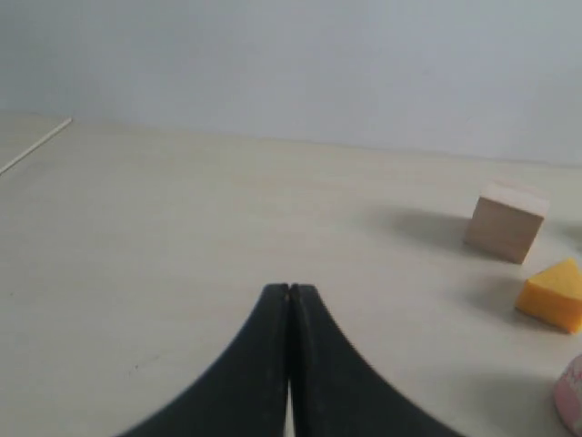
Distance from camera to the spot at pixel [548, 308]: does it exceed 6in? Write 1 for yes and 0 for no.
1

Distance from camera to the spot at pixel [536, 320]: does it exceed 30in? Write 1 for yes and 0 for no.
0

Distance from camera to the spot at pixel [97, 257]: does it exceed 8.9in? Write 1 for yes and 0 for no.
1

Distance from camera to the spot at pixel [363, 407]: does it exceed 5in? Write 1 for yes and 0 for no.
0

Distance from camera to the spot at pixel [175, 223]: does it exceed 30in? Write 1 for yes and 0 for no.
0

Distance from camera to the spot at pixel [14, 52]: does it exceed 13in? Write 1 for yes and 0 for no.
1

